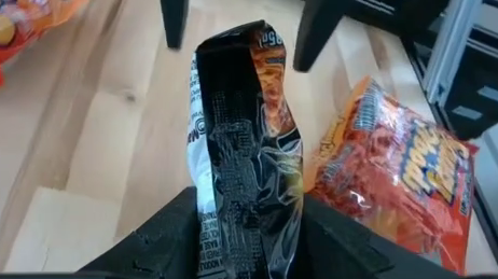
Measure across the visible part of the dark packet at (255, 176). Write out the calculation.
Actual span ≈ 2.9 cm
Endpoints: (192, 179), (302, 174)
Span in pixels = √((302 − 192)² + (179 − 174)²) = 110 px
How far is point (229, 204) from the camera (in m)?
0.09
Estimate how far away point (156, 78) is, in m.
0.25
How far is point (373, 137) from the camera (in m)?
0.23
